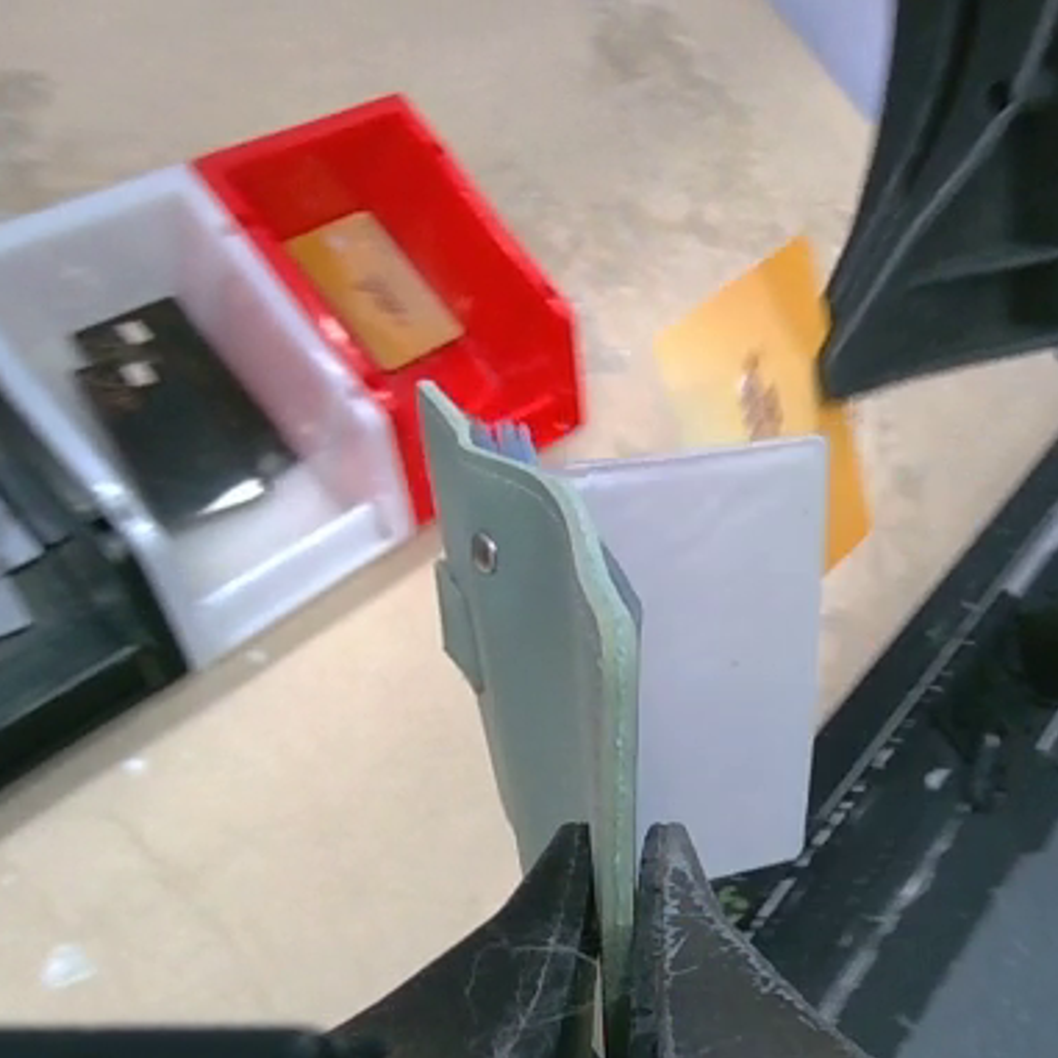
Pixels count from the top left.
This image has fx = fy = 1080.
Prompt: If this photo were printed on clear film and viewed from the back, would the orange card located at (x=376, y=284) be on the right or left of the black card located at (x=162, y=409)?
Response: left

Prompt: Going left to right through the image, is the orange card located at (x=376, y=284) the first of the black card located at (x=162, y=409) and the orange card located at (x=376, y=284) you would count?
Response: no

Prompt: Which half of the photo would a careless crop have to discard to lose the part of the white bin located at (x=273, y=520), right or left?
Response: left

